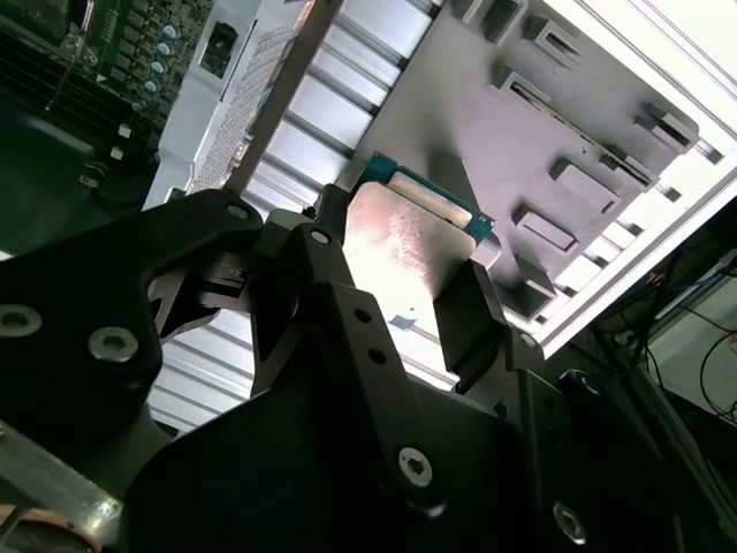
### What is the distance between the camera and the cpu at pixel column 409, row 236? Answer in a sentence.
The camera sees the cpu at pixel column 409, row 236 at a depth of 0.147m.

### Tell me the distance from the viewpoint to the spot at pixel column 295, row 144. Answer in a sentence.
From the viewpoint of this photo, the spot at pixel column 295, row 144 is 0.369m away.

### Which is at less depth: the spot at pixel column 217, row 486 or the spot at pixel column 419, row 230? Answer in a sentence.
Between the spot at pixel column 217, row 486 and the spot at pixel column 419, row 230, the one closer to the camera is the spot at pixel column 217, row 486.

### whats closer to the camera the spot at pixel column 586, row 83 or the spot at pixel column 616, row 209
Answer in a sentence.
Between the spot at pixel column 586, row 83 and the spot at pixel column 616, row 209, the lens is nearest to the spot at pixel column 586, row 83.

### What's the range from the camera to the spot at pixel column 562, row 146? Answer in a sentence.
The z-distance from the camera to the spot at pixel column 562, row 146 is 0.356m.

### What distance separates the spot at pixel column 521, row 28 from the camera? Answer in a sentence.
In this image, the depth of the spot at pixel column 521, row 28 is roughly 0.311m.

